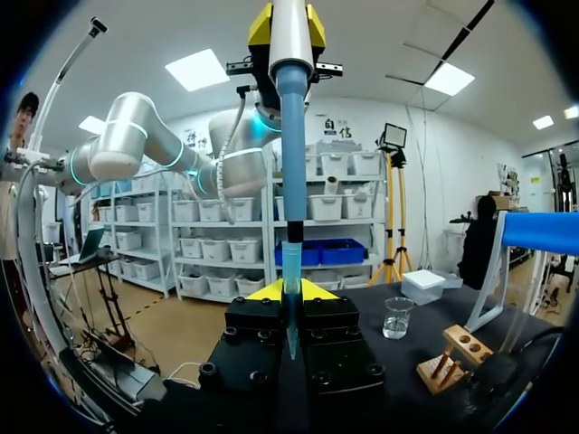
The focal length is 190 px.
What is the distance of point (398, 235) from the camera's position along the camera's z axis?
218.0 cm

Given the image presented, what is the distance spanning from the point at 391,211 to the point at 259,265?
53.71 inches

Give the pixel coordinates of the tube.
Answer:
(291, 337)

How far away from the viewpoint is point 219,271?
2.102 metres

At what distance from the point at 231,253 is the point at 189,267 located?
788mm

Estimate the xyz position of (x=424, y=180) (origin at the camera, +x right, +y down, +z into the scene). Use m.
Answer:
(1.837, -0.431, 2.189)

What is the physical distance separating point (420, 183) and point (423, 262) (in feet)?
3.648

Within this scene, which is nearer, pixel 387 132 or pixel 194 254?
pixel 387 132

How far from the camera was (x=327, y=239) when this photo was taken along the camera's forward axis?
2.293 m

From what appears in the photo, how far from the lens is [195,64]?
4.435 ft

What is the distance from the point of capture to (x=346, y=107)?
2.281 m

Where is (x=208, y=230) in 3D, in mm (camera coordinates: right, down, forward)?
(-1104, 246, 2314)

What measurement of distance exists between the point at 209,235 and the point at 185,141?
147.8 centimetres

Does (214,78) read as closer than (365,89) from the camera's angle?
Yes

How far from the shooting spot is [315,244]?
7.116 feet

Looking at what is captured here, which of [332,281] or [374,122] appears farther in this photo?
[374,122]

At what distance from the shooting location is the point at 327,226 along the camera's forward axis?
2.286 metres

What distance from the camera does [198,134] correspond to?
2.418m
